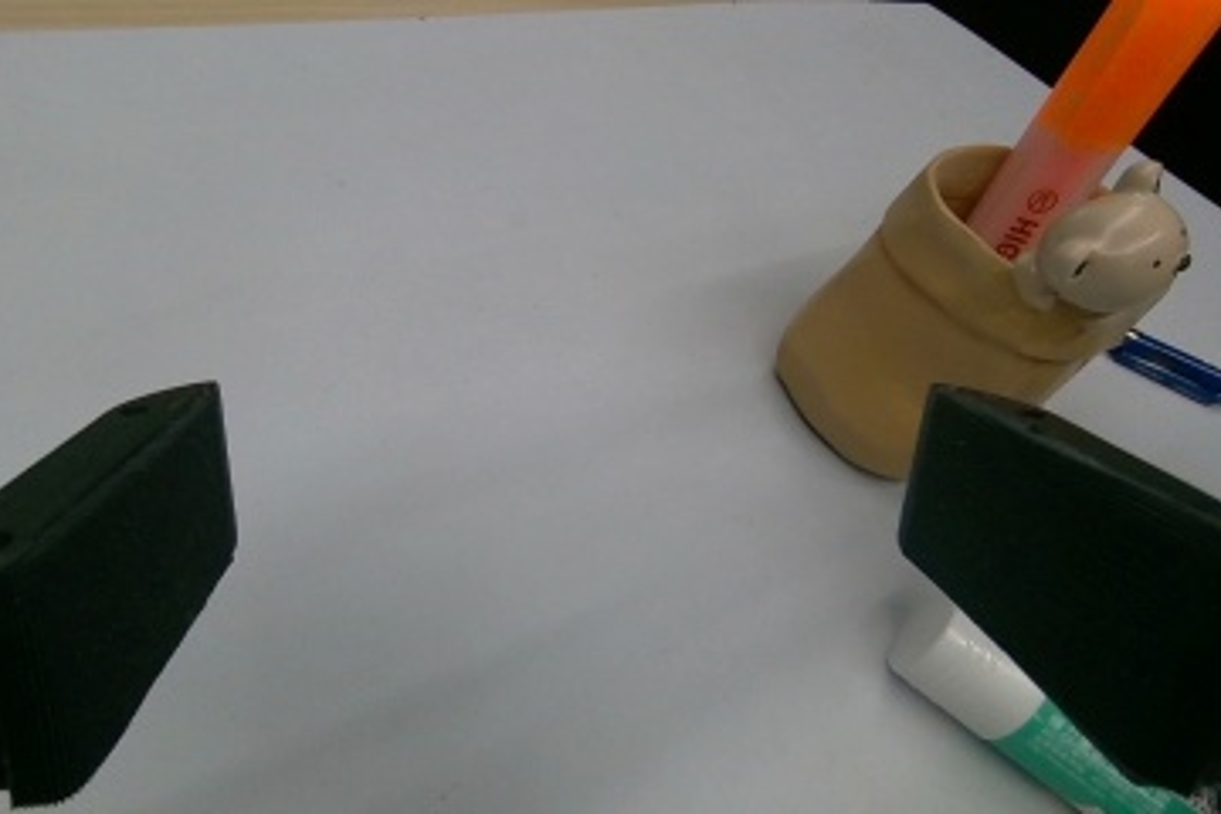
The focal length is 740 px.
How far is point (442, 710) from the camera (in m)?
0.16
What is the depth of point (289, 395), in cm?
20.2
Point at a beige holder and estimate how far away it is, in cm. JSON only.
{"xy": [924, 340], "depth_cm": 19.9}
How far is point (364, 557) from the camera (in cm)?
17.9
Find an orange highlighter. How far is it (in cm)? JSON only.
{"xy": [1107, 103], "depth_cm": 19.4}
